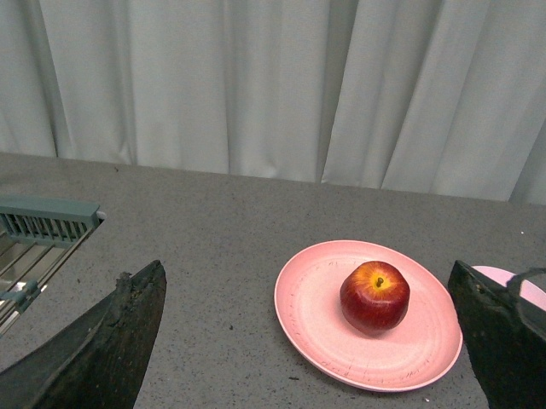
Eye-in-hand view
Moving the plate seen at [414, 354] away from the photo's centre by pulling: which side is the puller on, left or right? right
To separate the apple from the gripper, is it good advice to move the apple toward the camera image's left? no
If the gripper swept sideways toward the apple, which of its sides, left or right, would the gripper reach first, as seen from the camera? left
